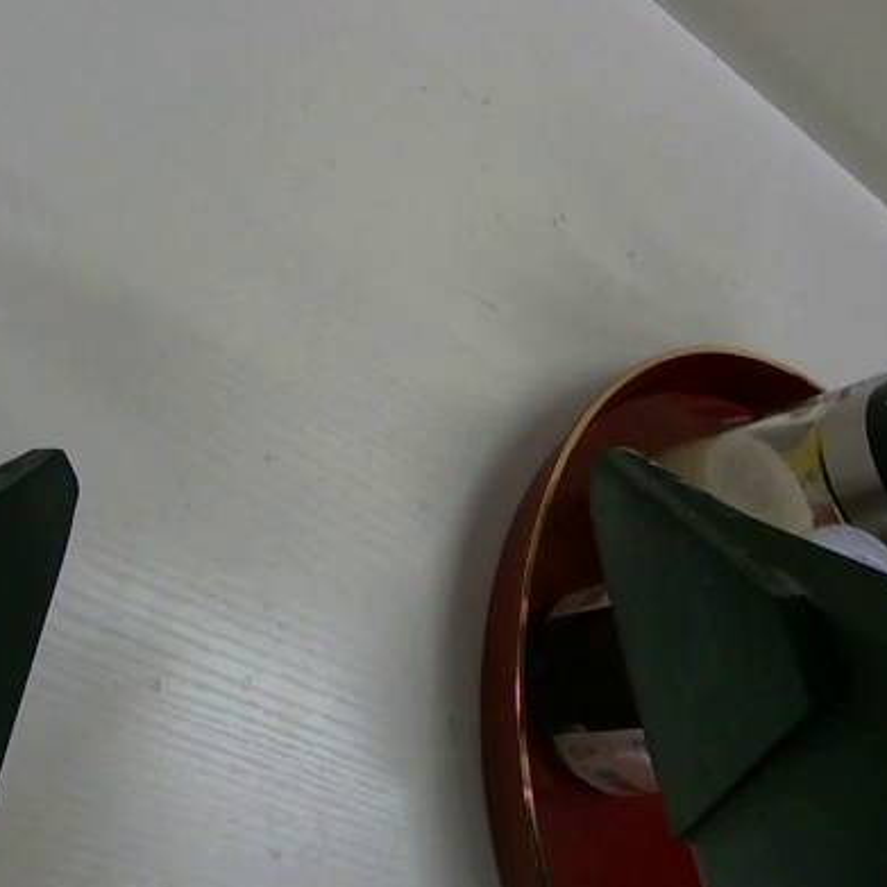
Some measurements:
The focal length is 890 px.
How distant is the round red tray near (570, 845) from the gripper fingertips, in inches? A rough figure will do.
7 in

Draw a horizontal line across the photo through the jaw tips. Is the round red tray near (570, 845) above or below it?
below

